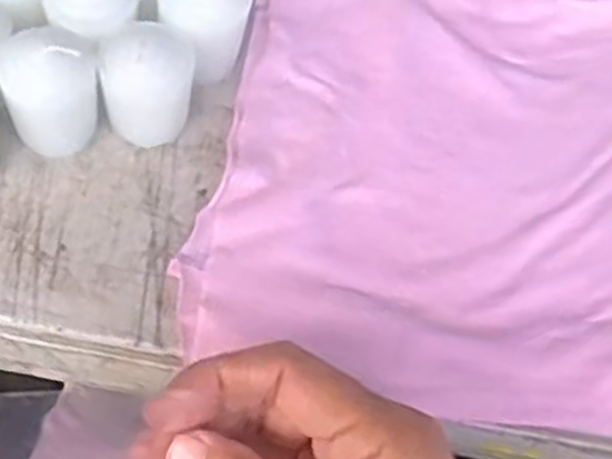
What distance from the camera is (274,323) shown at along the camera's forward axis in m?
0.306

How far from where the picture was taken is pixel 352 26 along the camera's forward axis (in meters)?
0.375

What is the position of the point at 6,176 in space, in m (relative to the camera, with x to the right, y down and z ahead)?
(-0.121, -0.022, 0.321)

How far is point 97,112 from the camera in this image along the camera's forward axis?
33.1 centimetres

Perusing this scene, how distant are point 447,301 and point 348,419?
0.107 m

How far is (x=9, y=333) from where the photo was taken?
298 mm

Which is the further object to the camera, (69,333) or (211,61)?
(211,61)

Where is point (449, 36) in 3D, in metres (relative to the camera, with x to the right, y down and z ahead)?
(0.062, -0.085, 0.377)

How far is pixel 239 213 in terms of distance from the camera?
32.3 centimetres

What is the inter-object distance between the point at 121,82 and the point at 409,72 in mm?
127

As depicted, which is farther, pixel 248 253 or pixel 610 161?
pixel 610 161

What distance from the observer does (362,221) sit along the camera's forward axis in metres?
0.331

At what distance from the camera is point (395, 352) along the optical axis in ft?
1.000

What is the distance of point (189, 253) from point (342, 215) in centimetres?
6.3

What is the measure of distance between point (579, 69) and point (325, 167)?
0.128 metres

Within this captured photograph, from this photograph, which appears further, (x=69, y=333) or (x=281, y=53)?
(x=281, y=53)

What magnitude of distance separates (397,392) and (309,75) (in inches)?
5.55

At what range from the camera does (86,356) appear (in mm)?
306

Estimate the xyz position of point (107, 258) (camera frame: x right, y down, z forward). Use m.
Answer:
(-0.077, 0.011, 0.312)

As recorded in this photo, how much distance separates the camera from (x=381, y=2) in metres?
0.384

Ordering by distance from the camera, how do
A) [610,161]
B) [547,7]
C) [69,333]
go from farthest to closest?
[547,7], [610,161], [69,333]

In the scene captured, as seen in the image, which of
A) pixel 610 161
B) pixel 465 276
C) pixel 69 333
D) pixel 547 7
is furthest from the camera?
pixel 547 7

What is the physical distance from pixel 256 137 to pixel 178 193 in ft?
0.131
